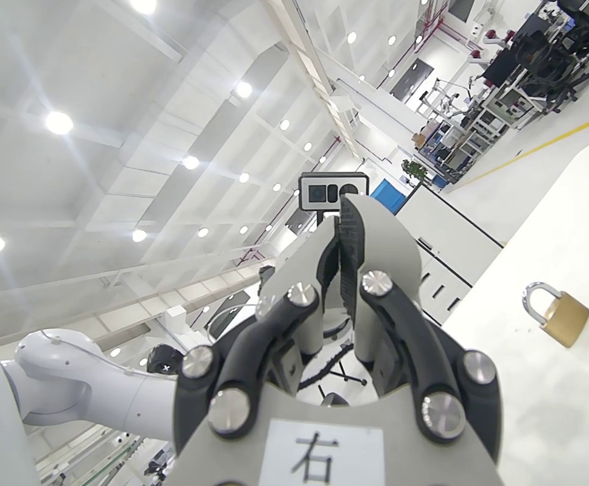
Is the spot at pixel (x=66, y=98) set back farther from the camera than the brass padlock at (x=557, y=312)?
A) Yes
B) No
A
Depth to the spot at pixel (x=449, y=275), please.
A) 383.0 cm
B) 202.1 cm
B
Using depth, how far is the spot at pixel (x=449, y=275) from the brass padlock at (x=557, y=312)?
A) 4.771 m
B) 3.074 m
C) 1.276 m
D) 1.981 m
D
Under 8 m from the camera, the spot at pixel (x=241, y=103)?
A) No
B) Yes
B
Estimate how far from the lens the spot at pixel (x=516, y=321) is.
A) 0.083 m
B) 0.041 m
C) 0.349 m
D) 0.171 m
C
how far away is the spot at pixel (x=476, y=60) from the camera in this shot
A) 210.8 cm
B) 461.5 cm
B
